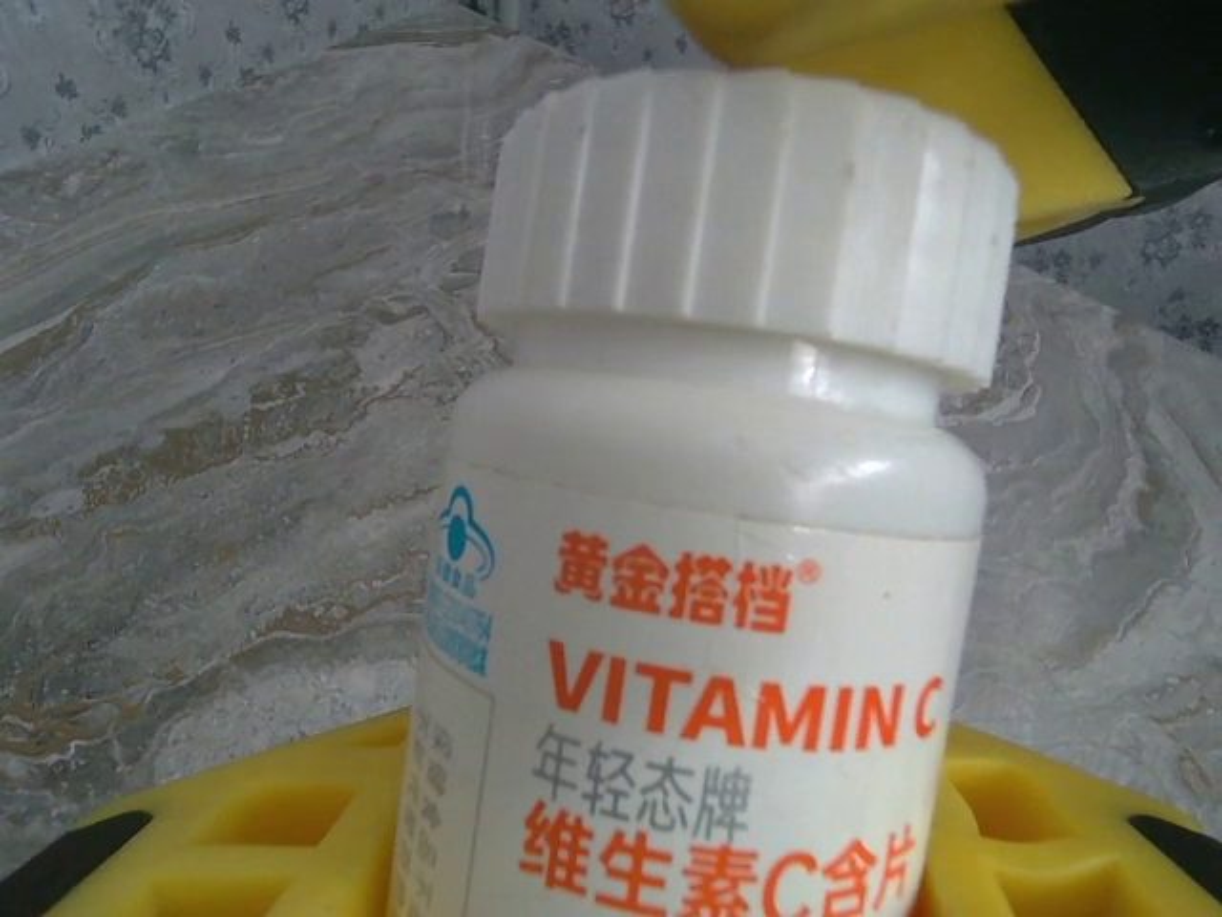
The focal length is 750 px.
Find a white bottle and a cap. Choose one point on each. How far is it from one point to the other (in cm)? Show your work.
White bottle: at (711, 514), depth: about 4.4 cm
Cap: at (778, 201), depth: about 4.4 cm
Difference in the image plane: about 1.9 cm
Depth difference = 4.4 - 4.4 = 0.0 cm
Distance = sqrt(difference in the image plane^2 + depth difference^2) = sqrt(1.9^2 + 0.0^2) = 1.9 cm
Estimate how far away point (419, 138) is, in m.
0.479
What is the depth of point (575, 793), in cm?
4.5
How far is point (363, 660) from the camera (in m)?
0.264
